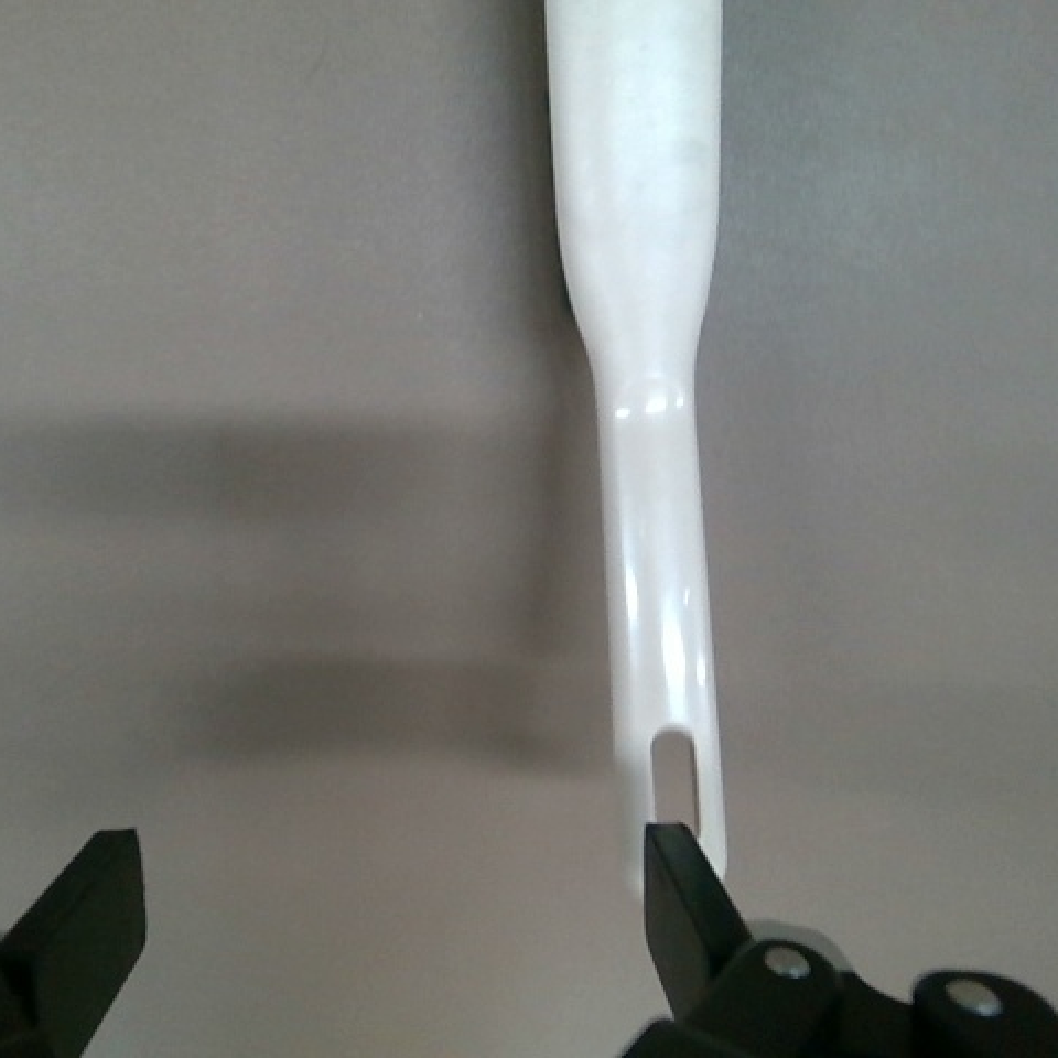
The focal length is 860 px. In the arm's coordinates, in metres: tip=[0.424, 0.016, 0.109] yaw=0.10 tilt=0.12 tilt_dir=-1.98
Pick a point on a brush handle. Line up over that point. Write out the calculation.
Brush handle: pixel (649, 441)
Spot straight below the gripper: (432, 647)
Offset right in the picture ≈ 0.055 m
Offset up in the picture ≈ 0.071 m
Picture right, in the arm's axes = (cos(yaw), sin(yaw)) = (cos(0.10), sin(0.10)) = (0.995, 0.100)
Picture up, in the arm's axes = (-sin(yaw), cos(yaw)) = (-0.100, 0.995)
Move = offset right × picture right + offset up × picture up = 0.055 × (0.995, 0.100) + 0.071 × (-0.100, 0.995) = (0.048, 0.076) m
New position = tip + move = (0.424, 0.016) + (0.048, 0.076) = (0.472, 0.092) m
Length of the move = √(0.048² + 0.076²) = 0.090 m
Lined up to begin with (within 0.02 m)? 0.090 ≥ 0.02, so no
